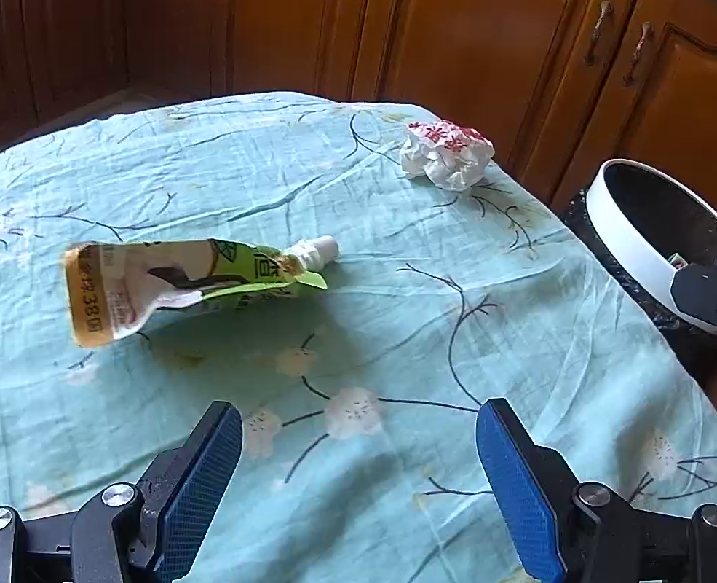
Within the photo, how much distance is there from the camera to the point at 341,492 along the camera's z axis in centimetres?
16.6

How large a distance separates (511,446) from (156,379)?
159 mm

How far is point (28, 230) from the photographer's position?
0.762ft

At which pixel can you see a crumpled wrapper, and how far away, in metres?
(448, 156), 0.294 metres

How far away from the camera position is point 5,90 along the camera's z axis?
91.1cm

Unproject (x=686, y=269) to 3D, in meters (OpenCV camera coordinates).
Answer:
(0.118, -0.008, 0.131)

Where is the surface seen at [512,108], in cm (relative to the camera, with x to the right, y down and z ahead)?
(26.8, -31.7, 70.3)

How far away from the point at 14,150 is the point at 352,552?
0.533 meters

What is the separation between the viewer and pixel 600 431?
0.191 metres

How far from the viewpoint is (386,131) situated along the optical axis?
1.230 ft

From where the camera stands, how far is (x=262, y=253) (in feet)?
0.692

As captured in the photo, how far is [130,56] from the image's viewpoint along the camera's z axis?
121.1 cm

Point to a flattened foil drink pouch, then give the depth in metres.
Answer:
[180, 287], 0.192 metres

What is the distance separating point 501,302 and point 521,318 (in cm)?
1.5

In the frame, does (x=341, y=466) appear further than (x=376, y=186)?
No

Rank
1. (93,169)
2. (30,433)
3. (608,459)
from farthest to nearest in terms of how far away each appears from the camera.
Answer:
(93,169) → (608,459) → (30,433)

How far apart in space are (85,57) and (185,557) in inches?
60.23

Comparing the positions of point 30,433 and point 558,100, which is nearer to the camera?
point 30,433

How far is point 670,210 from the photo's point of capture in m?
0.396
